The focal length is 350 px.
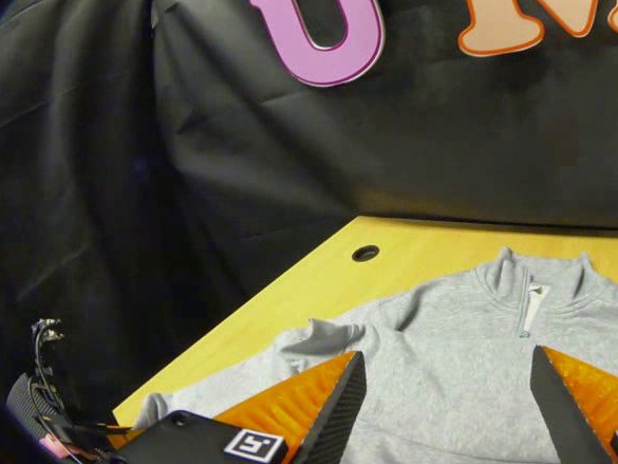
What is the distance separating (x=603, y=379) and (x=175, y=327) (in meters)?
0.997

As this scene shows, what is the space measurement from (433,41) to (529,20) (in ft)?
0.475

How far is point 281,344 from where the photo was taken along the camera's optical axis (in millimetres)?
395

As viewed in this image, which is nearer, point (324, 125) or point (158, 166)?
point (324, 125)

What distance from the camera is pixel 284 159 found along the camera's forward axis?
0.714m

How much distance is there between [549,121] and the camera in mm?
341

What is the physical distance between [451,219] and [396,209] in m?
0.107

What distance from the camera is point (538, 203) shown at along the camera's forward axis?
0.414m

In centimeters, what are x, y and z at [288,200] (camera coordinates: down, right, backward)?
(-7.6, -4.6, -74.4)

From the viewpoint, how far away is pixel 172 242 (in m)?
0.930

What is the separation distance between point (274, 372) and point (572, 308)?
373mm

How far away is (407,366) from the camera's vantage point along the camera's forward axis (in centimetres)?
34.0

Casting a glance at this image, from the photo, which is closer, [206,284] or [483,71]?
[483,71]

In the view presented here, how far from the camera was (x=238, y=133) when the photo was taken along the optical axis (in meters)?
0.749

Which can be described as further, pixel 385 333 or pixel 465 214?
pixel 465 214

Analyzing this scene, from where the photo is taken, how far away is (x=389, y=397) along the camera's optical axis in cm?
31.4

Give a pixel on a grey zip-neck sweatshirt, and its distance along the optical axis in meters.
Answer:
(454,421), 0.248 meters

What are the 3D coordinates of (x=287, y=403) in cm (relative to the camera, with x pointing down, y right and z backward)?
(7.0, -1.4, -11.2)
